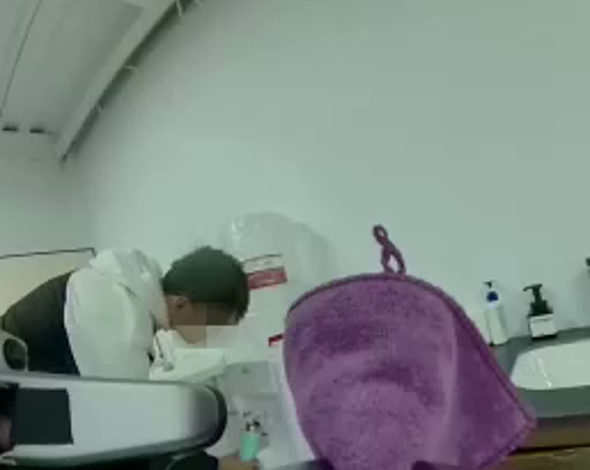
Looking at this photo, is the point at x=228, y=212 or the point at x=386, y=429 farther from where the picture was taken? the point at x=228, y=212
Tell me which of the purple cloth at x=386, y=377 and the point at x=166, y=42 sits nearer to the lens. the purple cloth at x=386, y=377
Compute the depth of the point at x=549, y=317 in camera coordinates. 697 mm
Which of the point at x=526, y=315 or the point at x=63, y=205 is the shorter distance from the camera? the point at x=526, y=315
